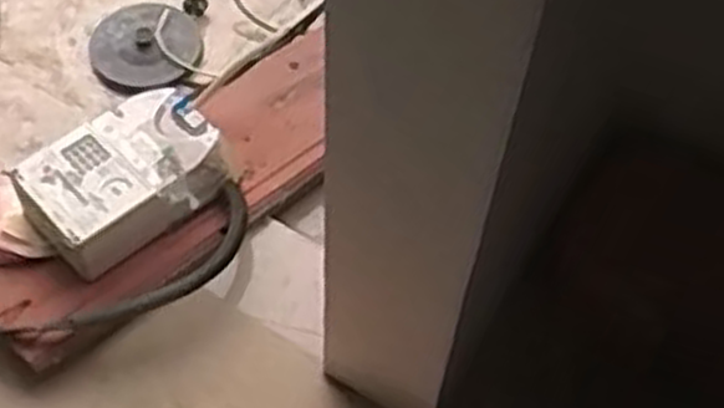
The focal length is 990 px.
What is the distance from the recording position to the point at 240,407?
1.027m

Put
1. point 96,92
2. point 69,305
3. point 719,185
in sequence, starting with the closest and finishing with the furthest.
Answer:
point 719,185
point 69,305
point 96,92

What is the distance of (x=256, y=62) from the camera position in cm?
124.2

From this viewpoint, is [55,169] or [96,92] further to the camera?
[96,92]

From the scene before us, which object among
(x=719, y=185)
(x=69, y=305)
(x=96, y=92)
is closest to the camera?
(x=719, y=185)

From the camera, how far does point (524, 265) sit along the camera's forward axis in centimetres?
95.6

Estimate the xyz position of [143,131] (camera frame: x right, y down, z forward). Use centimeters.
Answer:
(-24.4, -8.1, 109.8)

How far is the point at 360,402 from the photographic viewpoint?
1041mm

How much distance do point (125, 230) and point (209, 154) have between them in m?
0.143

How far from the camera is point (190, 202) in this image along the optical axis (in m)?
1.100

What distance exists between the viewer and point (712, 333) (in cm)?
92.3

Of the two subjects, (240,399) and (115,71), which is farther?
(115,71)

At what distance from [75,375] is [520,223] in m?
0.498

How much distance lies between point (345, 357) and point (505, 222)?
230 millimetres

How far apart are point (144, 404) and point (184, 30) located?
1.763 ft

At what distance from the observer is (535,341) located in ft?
3.236

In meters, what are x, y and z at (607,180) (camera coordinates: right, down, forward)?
(0.217, -0.020, 0.872)

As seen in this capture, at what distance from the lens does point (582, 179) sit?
88.0cm

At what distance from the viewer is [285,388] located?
104.2cm

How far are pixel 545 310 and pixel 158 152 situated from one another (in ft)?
1.478

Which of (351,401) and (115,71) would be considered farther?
(115,71)

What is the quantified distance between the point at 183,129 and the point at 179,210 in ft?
0.297

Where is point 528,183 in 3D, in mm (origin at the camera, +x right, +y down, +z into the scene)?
(150, -19, 895)
